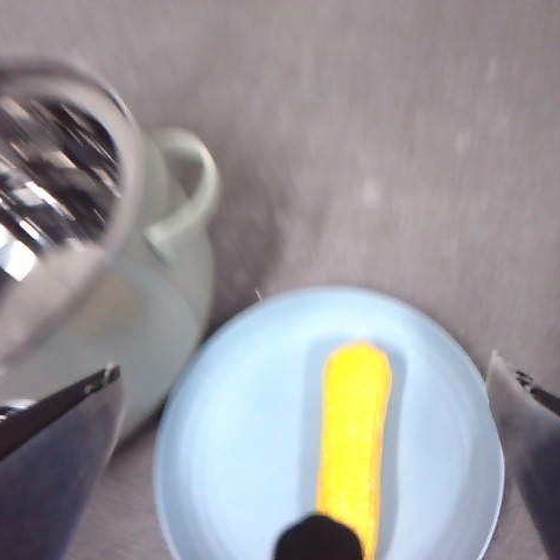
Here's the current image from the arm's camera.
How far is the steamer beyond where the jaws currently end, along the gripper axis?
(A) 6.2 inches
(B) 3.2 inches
(A) 6.2 inches
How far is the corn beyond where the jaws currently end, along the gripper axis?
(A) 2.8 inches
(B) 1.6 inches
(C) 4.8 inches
(C) 4.8 inches
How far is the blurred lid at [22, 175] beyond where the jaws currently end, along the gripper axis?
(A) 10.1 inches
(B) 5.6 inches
(A) 10.1 inches
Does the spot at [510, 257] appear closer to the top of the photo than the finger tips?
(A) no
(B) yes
(B) yes
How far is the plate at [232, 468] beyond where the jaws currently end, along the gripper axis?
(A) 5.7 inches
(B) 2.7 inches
(A) 5.7 inches
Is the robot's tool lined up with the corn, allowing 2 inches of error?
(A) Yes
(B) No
(B) No
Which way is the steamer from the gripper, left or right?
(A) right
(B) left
(B) left
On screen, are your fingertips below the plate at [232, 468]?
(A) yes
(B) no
(B) no
